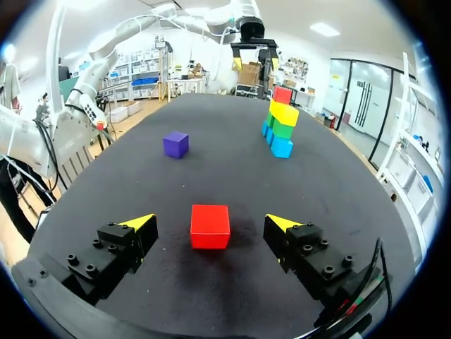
Ignore everything else; how wide is the purple cube at (175, 143), in cm? Return JSON.
Answer: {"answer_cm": 4.0}
